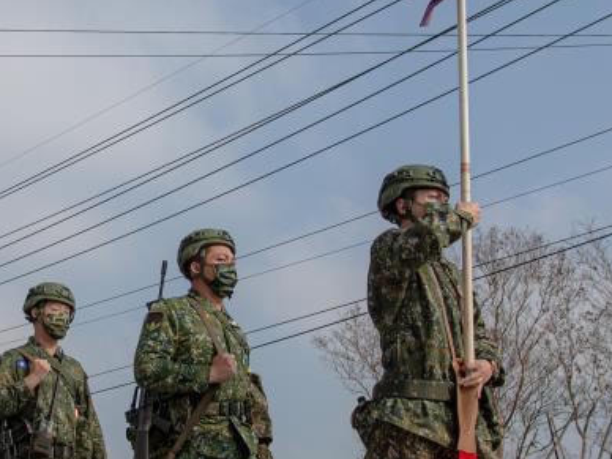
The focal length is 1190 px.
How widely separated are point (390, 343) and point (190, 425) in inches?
41.1

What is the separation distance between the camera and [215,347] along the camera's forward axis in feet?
18.6

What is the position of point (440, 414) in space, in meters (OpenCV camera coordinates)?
(0.54, 0.76, 5.01)

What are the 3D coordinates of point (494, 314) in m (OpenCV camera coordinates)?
(4.87, 2.27, 32.36)

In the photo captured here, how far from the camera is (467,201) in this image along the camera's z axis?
5.30 m

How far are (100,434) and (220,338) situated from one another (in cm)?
201

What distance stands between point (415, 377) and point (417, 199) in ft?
2.62

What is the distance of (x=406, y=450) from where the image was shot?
4.96 metres

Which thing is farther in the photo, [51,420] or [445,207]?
[51,420]

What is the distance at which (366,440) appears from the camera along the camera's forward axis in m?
5.10

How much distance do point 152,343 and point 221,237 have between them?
0.73 m

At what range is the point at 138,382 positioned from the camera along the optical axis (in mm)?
5564

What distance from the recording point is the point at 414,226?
16.8ft

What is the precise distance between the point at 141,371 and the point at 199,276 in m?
0.67

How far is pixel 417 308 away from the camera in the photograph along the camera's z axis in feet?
17.0

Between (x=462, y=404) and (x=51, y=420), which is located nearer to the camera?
(x=462, y=404)

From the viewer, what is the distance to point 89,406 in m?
7.25

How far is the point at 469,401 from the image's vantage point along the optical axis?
502cm

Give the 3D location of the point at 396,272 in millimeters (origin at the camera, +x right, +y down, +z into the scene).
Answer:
(377, 185, 5182)

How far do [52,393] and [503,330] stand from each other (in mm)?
26393
